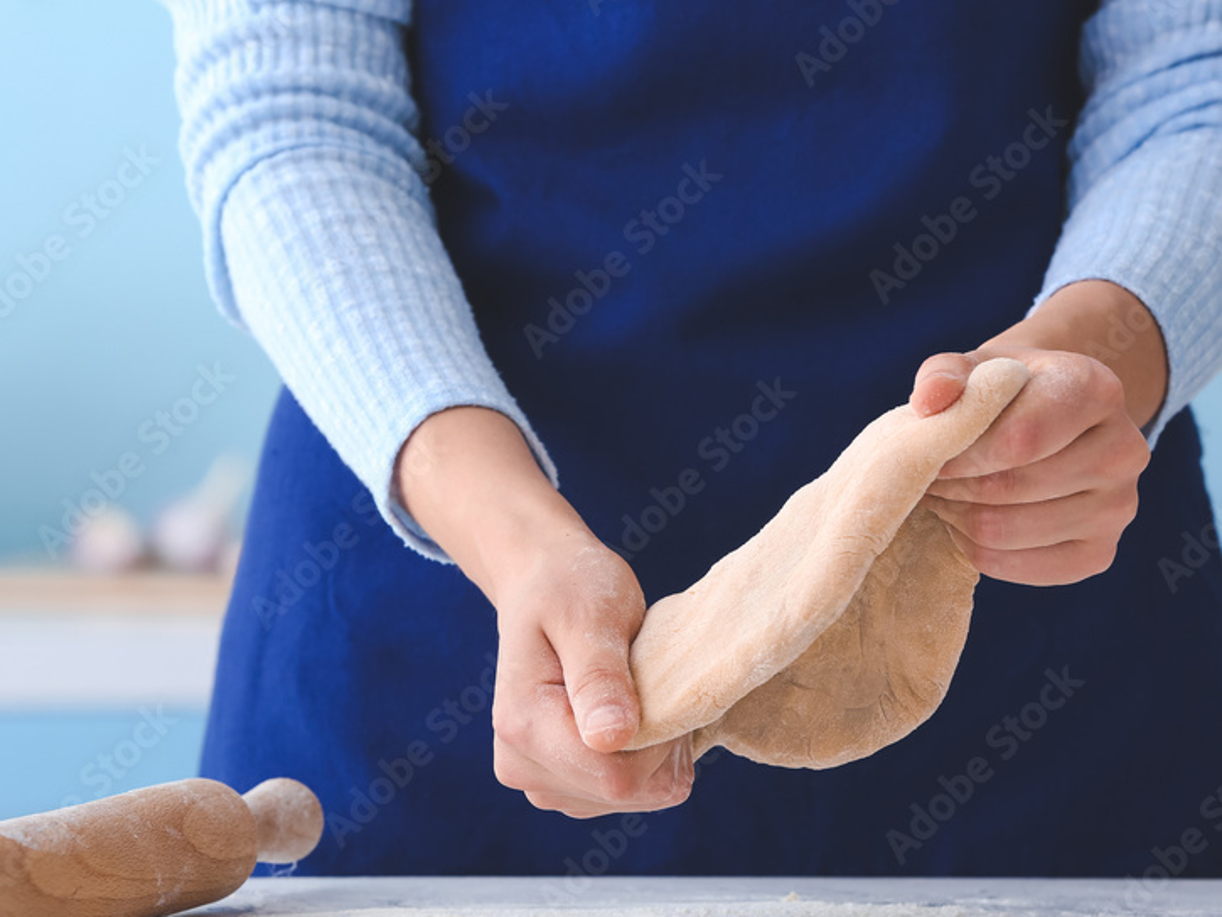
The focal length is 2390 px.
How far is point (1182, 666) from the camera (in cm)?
141.6
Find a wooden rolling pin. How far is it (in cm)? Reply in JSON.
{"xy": [34, 880], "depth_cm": 104.3}
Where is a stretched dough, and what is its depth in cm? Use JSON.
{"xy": [828, 605], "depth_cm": 104.1}
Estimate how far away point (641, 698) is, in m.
1.093
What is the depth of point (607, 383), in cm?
141.9
